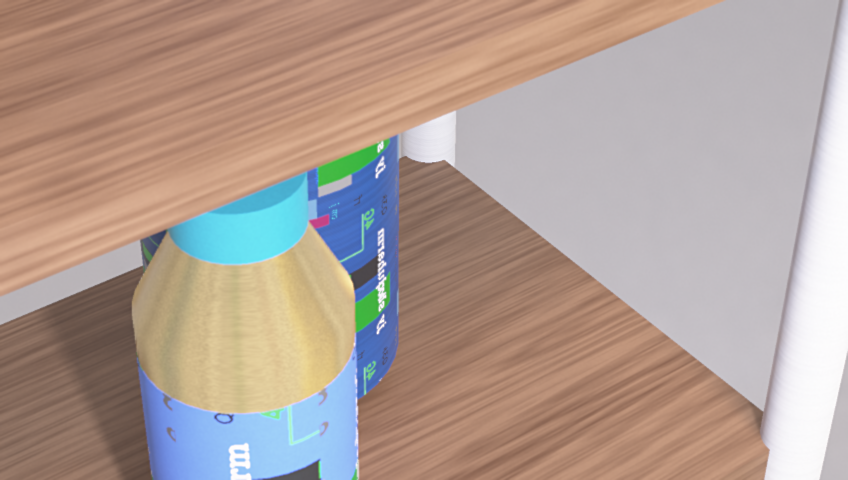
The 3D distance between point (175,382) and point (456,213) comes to 18.4 centimeters.
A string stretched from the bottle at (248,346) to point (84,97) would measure 8.5 centimeters.
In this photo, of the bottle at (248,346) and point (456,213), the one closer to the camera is the bottle at (248,346).
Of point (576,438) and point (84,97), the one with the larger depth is point (576,438).
